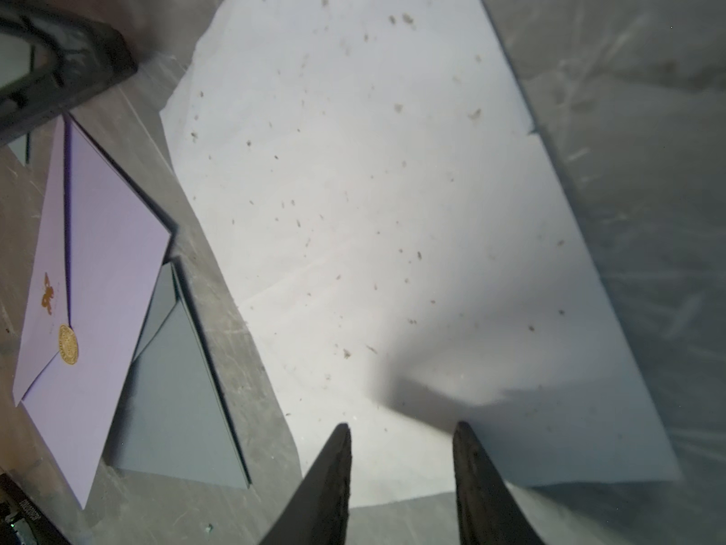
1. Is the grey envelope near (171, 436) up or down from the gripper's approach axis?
To aim directly at the grey envelope near (171, 436), the end effector must shift, in its own frame, down.
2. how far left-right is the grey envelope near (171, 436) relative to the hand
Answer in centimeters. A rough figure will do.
That's 14 centimeters left.
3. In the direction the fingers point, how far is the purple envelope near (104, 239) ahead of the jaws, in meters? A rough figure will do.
0.09 meters or so.
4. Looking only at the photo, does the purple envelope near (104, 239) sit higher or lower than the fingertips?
The purple envelope near (104, 239) is higher in the photo.
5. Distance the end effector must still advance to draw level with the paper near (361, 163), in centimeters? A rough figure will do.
Close to 4 centimeters.
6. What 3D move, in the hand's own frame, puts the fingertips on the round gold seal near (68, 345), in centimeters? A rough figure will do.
It's 21 centimeters left, 4 centimeters down and 9 centimeters forward in the gripper's frame.
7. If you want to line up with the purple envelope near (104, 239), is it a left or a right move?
Looks like left.
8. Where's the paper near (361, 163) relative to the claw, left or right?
Easy: left.
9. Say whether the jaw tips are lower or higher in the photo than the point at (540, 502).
The jaw tips are higher in the photo.
